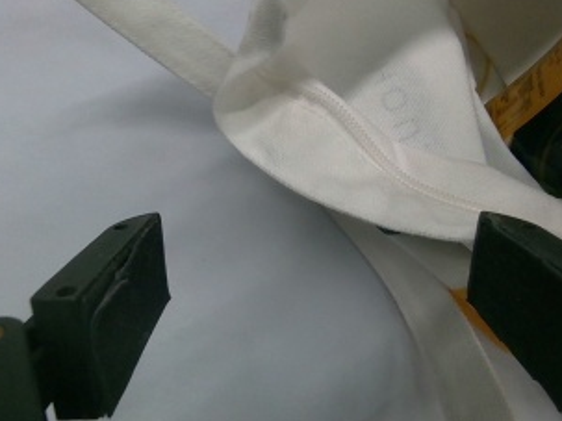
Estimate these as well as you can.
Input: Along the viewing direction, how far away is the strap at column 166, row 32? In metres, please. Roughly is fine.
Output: It's 0.14 metres away.
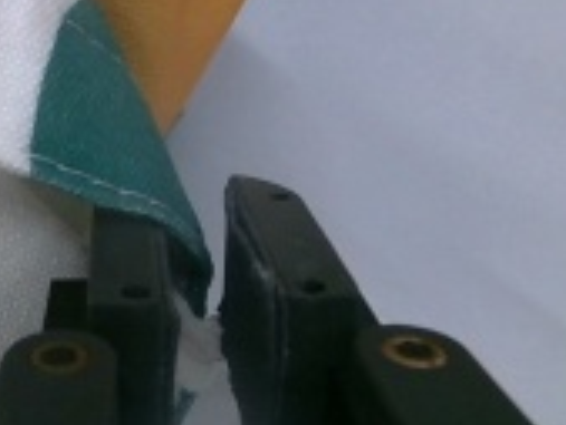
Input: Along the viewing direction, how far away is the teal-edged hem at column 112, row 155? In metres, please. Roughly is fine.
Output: It's 0.09 metres away.
